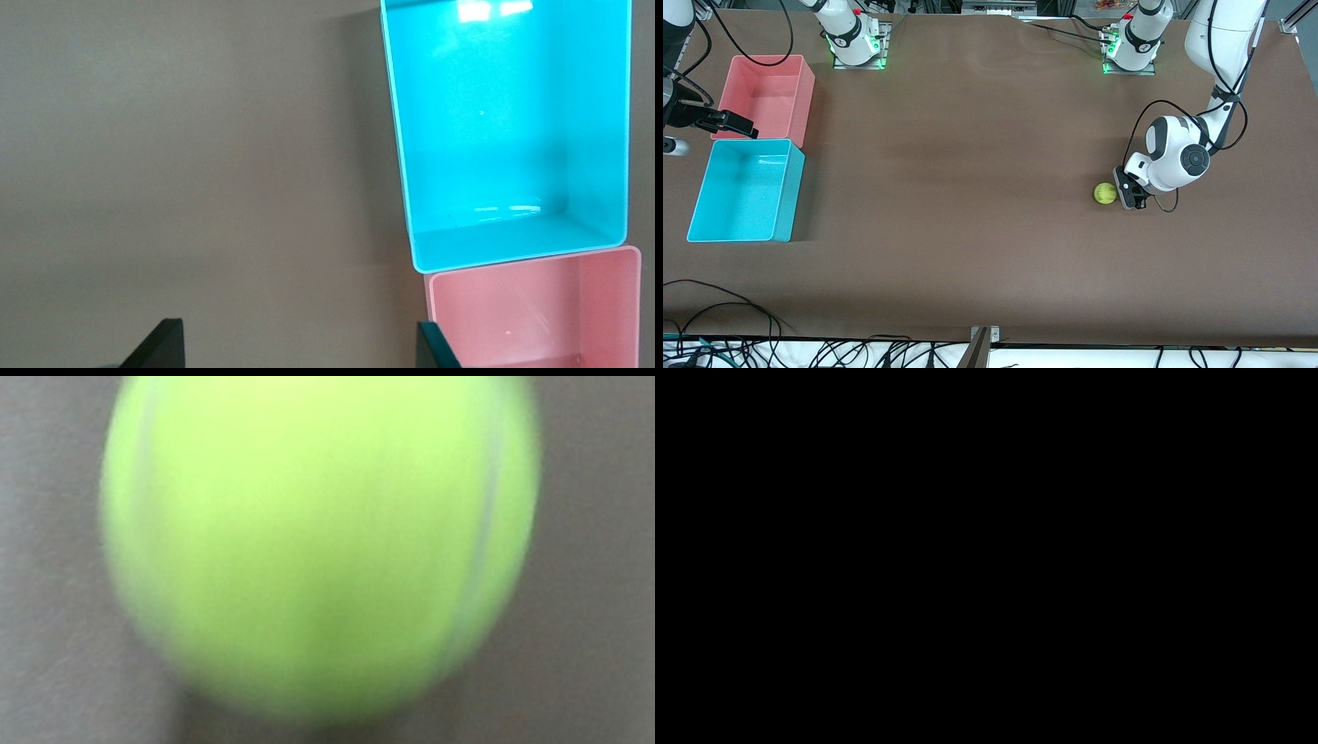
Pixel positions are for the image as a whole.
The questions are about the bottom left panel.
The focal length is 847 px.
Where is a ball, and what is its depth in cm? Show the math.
Pixel: (316, 475)
Opposite edges: (110, 425), (532, 530)
Span in the image = √((532 - 110)² + (530 - 425)²) = 435 px
Physical span ≈ 7.8 cm
Distance from the camera = focal length · physical span / span in the image = 847 · 7.8 / 435 = 15.2 cm
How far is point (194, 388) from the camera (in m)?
0.14
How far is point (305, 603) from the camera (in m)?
0.14
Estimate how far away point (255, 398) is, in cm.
14.1
